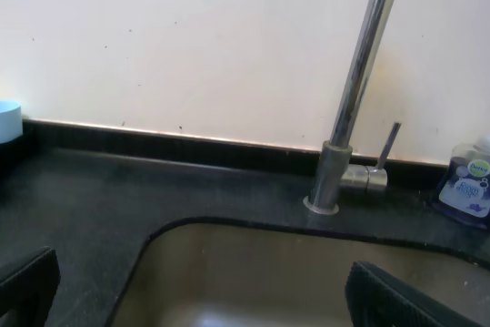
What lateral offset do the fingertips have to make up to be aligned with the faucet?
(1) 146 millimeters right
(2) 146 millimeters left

1

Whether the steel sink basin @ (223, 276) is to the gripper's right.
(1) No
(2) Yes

2

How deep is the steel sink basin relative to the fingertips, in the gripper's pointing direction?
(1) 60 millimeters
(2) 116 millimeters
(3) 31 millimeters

2

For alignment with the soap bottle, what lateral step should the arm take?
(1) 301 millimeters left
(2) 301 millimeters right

2

